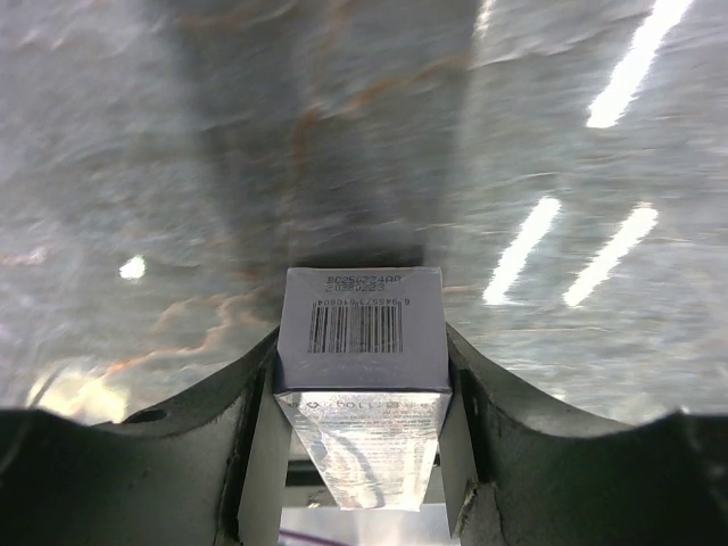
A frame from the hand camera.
(1) Find the depth of pixel [267, 307]. A rough figure will do.
Solution: I'd say 6 inches.
(2) Tell me which of pixel [204, 21] and pixel [410, 379] sits nearer to the lens.
Solution: The closer one is pixel [204, 21].
(3) how far away is pixel [240, 68] from pixel [267, 307]
A rough figure will do.
Solution: roughly 3 inches
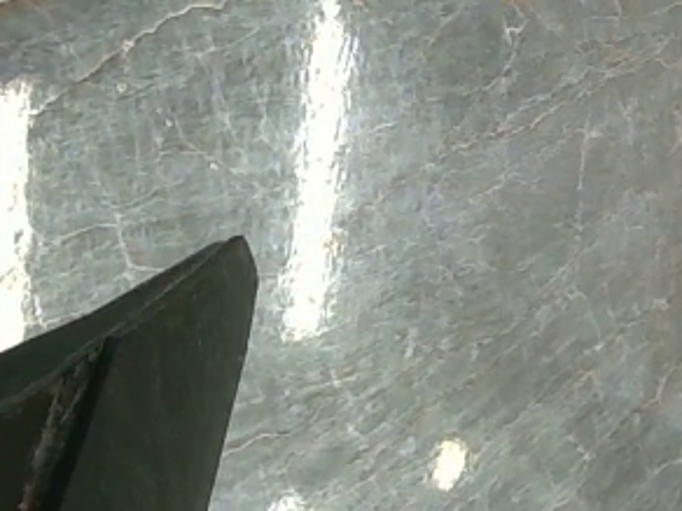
(4) Find the depth of pixel [538, 428]. A rough figure will do.
Solution: I'd say 14 inches.
(5) Tell me which of pixel [447, 33] and pixel [47, 292] sits nearer to the lens.
Solution: The closer one is pixel [47, 292].
(6) how far away is pixel [246, 213] from pixel [47, 292]
A rough figure will do.
Solution: roughly 2 inches
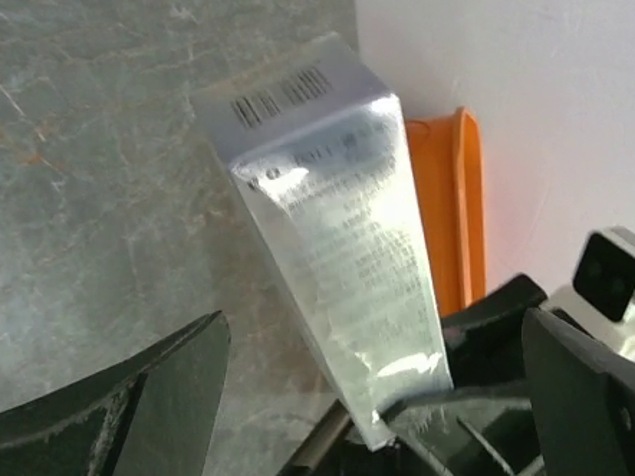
(7) Find the depth of pixel [309, 470]. A rough figure will do.
Solution: I'd say 23 inches.
(8) Tell me which of pixel [625, 466] and pixel [157, 203] sits nearer to the lens.
Solution: The closer one is pixel [625, 466].
(9) how far away is pixel [625, 466] from pixel [63, 295]
A rough figure will do.
Solution: roughly 12 inches
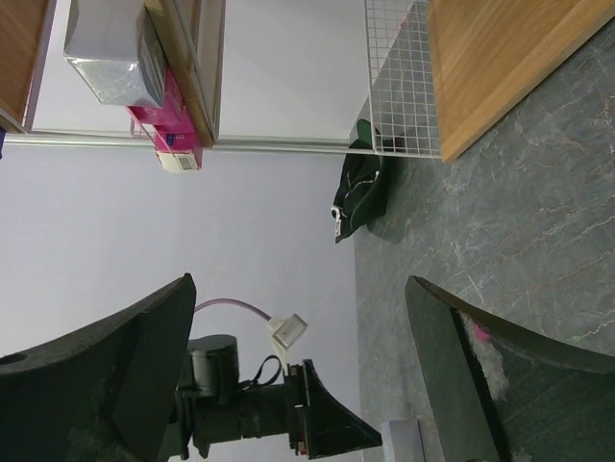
(10) Find the depth of pixel [532, 343]. A rough figure will do.
Solution: I'd say 3 inches.
(11) Tell me which of pixel [124, 358] and pixel [474, 77] sits nearer to the lens.
Solution: The closer one is pixel [124, 358].
(12) how far away is pixel [568, 320] from pixel [474, 77]
A rough figure will do.
Solution: roughly 8 inches
